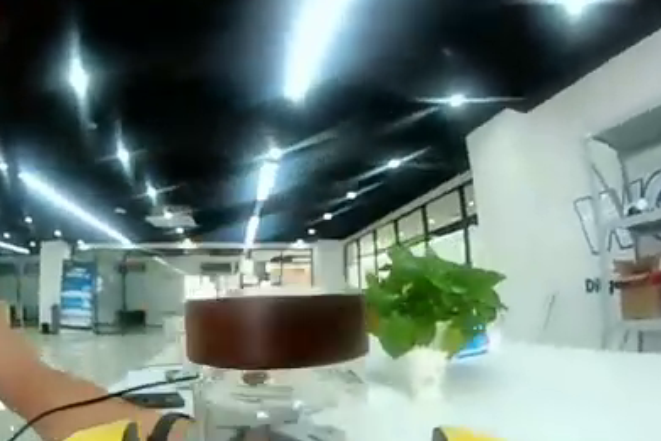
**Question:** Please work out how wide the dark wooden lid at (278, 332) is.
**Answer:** The width of the dark wooden lid at (278, 332) is 2.4 centimetres.

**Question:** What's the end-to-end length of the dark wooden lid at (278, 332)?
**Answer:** At its longest, the dark wooden lid at (278, 332) measures roughly 6.7 centimetres.

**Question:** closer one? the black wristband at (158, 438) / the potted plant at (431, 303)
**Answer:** Of the black wristband at (158, 438) and the potted plant at (431, 303), the one in front from the camera's view is the black wristband.

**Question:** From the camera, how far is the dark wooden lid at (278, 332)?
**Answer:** From where the picture was taken, the dark wooden lid at (278, 332) is about 11.7 centimetres away.

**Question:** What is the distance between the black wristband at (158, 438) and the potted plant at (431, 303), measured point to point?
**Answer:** A straight line from the black wristband at (158, 438) to the potted plant at (431, 303) would be 54.2 centimetres long.

